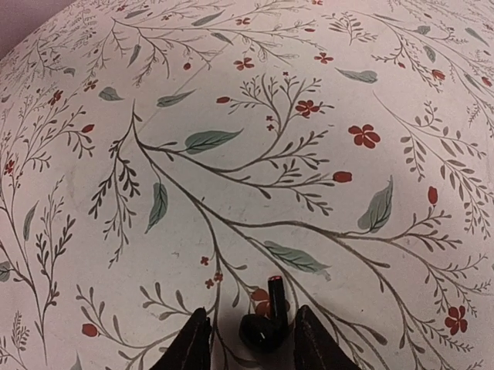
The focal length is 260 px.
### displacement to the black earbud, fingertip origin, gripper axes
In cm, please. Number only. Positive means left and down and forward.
-0.4, +0.2, -0.7

